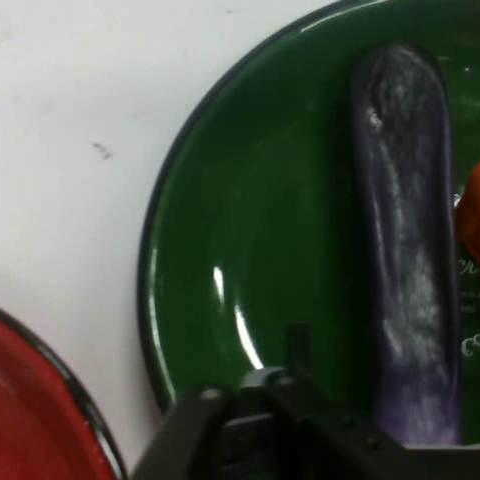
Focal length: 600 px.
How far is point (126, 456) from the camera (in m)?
0.231
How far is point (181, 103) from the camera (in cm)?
27.1
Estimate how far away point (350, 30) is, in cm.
24.3
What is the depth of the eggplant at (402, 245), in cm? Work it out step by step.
True size ~ 3.0 cm
Edge pixels: (370, 248), (455, 242)
Size in the image = sqrt((455 - 370)**2 + (248 - 242)**2) = 85 px
Depth = focal length * true size / size in the image = 600 * 3.0 / 85 = 21.2 cm
